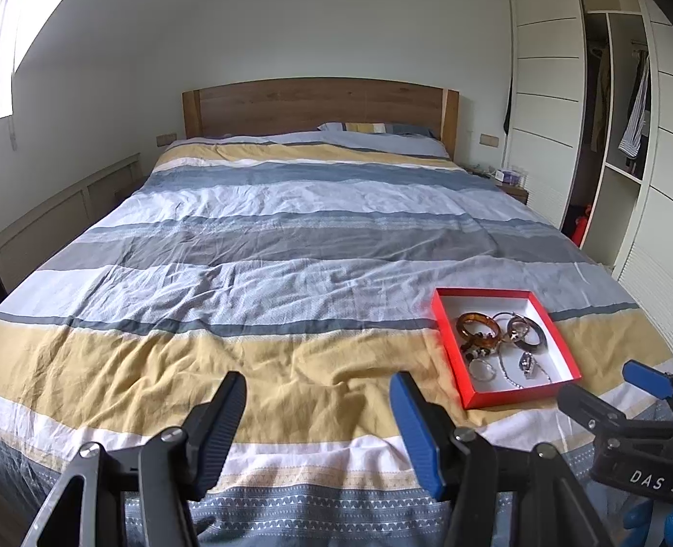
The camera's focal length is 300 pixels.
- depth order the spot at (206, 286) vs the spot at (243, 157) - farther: The spot at (243, 157).
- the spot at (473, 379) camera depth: 35.9 centimetres.
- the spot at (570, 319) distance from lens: 44.7 centimetres.
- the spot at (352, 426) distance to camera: 29.3 centimetres.
